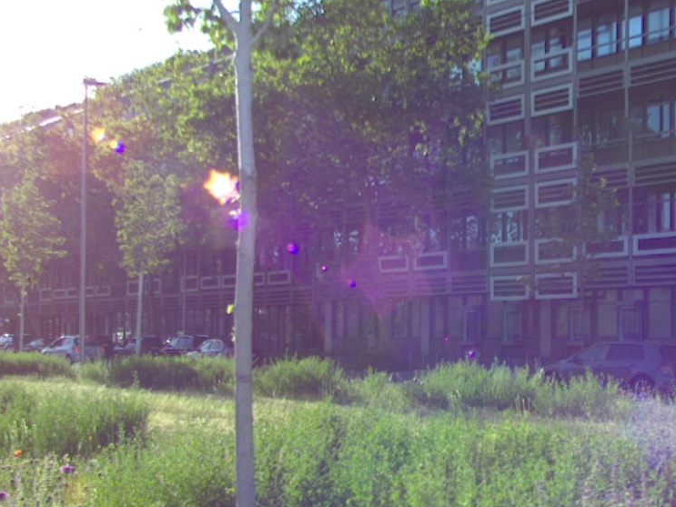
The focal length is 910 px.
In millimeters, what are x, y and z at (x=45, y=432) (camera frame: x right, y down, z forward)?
(-2890, 1747, 9225)

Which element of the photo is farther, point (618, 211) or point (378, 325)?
point (378, 325)

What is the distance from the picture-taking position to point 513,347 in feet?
138

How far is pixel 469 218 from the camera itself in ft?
149

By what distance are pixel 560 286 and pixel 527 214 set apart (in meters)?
8.44

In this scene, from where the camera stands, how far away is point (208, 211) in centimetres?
4383

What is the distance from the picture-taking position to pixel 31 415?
10.5 meters

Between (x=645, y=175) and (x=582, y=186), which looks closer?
(x=582, y=186)

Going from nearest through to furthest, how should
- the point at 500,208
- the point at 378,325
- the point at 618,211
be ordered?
the point at 618,211
the point at 500,208
the point at 378,325

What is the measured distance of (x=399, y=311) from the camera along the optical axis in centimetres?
4809

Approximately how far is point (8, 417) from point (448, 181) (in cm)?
3107

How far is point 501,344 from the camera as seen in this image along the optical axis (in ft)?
138

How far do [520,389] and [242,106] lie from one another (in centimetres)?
1090

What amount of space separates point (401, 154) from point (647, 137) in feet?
37.2

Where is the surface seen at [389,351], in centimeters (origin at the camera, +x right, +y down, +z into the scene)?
(240, 430, 4041)

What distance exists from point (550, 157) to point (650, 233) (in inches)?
279

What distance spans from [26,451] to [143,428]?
1.23 m

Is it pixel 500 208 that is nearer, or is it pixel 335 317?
pixel 500 208

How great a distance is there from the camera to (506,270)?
136ft

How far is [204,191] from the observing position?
1497 inches

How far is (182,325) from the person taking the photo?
222 feet

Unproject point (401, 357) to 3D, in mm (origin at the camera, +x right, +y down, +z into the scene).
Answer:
(2921, 4541, 40334)

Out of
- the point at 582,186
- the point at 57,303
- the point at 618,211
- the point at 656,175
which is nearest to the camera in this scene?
the point at 582,186
